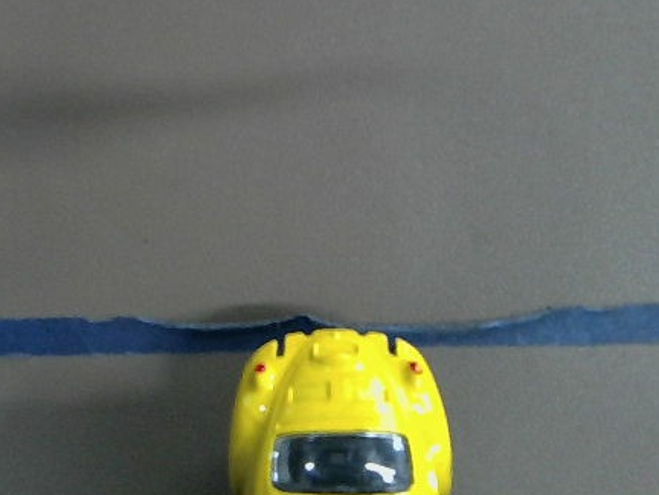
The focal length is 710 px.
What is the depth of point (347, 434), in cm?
13.2
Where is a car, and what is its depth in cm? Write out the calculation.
Pixel: (339, 440)
Edge pixels: (231, 428), (447, 428)
Apparent size = 447 - 231 = 216 px
Actual size: about 4.3 cm
Distance = focal length * actual size / apparent size = 710 * 4.3 / 216 = 14.1 cm
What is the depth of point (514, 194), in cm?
18.6
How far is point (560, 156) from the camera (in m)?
0.19
